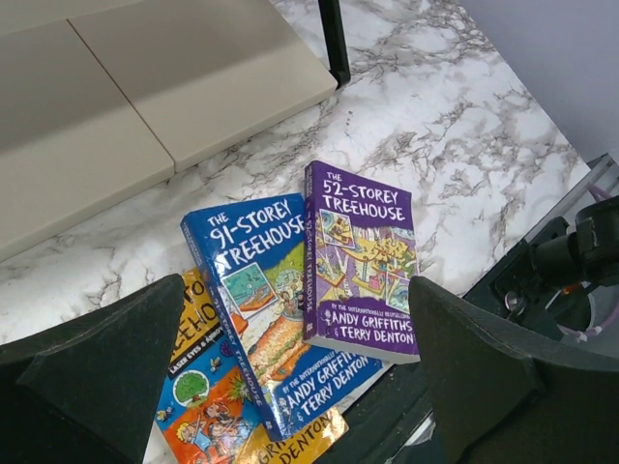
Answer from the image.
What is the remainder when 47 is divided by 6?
The remainder is 5.

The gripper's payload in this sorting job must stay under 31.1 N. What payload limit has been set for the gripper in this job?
Under 31.1 N

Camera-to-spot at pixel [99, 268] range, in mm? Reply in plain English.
In this image, the depth of the spot at pixel [99, 268] is roughly 334 millimetres.

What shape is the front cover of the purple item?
Its front cover is rectangular.

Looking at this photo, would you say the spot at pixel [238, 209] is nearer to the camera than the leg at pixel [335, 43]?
yes

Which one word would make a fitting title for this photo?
Books

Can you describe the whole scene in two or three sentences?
A few colourful Treehouse books by Andy Griffiths and Terry Denton lie overlapping on a white marble-patterned surface. Flat cream panels sit at the upper left, beside a dark post. Dark gripper parts reach in from the bottom of the view.

